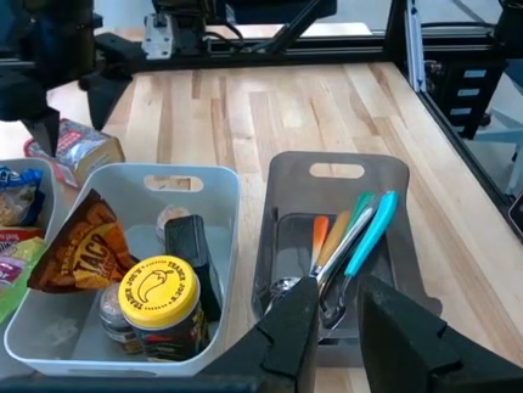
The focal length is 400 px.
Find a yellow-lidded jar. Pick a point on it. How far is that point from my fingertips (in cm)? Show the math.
Where the fingertips would meet: pixel (339, 292), depth ≈ 11.0 cm
Yellow-lidded jar: pixel (159, 285), depth ≈ 24.7 cm
Forward = object depth - fingertip depth = 24.7 - 11.0 = 13.7 cm
Right of the fingertips ≈ -10.0 cm
Down from the fingertips ≈ 2.0 cm
Distance = √(forward² + right² + down²) = √(13.7² + (-10.0)² + 2.0²) = 17.1 cm
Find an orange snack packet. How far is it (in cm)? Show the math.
Location: (86, 262)
Opposite edges: (60, 292), (117, 221)
Span in the image = √((117 - 60)² + (292 - 221)²) = 91 px
Actual span ≈ 6.6 cm
Depth = focal length · actual span / span in the image = 400 · 6.6 / 91 = 29.0 cm
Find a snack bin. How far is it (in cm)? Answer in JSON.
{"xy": [57, 340], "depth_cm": 29.4}
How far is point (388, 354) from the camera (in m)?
0.079
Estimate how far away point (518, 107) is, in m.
1.880
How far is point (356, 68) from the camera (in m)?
0.695
